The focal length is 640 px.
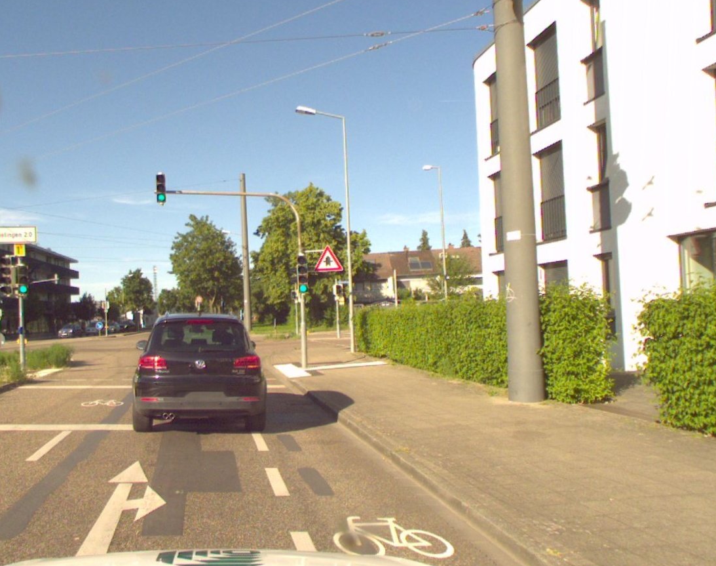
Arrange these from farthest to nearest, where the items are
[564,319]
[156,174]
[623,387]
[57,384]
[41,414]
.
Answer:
[156,174] → [57,384] → [623,387] → [564,319] → [41,414]

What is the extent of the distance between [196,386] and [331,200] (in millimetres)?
44505

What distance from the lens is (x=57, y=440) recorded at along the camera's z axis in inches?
291

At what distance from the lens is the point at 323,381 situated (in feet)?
46.4

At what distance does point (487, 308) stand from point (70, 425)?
25.6 feet

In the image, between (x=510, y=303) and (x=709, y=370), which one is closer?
(x=709, y=370)

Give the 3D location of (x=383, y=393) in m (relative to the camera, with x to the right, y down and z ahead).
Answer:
(0.31, 1.97, 11.88)

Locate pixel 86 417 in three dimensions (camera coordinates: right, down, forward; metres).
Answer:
(-4.35, 2.11, 9.35)

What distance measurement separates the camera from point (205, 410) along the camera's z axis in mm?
7987

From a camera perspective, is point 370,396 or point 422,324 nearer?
point 370,396

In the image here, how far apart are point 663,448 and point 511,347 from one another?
3.73m

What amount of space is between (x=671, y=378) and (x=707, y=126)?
20.9 feet

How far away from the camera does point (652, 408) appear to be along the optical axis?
889 centimetres

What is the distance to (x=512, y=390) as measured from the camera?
10.6 metres

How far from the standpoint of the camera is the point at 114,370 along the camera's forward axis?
18363 millimetres

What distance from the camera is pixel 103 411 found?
9.95 meters

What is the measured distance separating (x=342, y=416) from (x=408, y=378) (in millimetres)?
4936

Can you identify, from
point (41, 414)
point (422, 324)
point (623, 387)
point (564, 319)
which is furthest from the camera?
point (422, 324)

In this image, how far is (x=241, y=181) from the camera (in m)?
50.5

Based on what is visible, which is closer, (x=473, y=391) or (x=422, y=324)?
(x=473, y=391)

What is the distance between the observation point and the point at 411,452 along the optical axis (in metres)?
6.88

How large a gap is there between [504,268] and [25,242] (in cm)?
1329

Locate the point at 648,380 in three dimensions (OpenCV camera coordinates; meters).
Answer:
(3.23, 1.15, 8.55)
